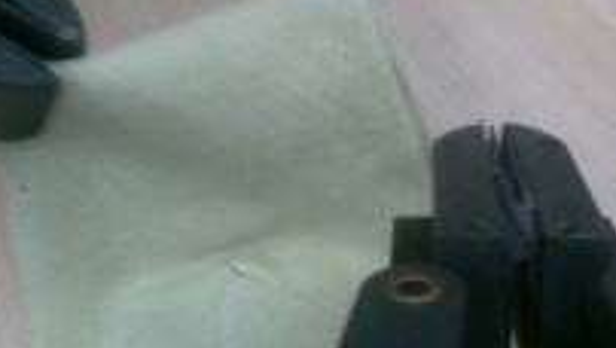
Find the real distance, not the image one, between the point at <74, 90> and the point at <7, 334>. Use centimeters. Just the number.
6.8
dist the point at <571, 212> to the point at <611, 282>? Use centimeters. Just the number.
1.0
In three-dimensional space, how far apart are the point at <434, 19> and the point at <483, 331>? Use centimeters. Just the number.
11.2
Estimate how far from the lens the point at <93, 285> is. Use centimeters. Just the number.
15.3
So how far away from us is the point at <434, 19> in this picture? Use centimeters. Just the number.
16.8
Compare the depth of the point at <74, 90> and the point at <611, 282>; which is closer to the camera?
point at <611, 282>
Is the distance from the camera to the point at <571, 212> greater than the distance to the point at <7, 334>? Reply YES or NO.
NO
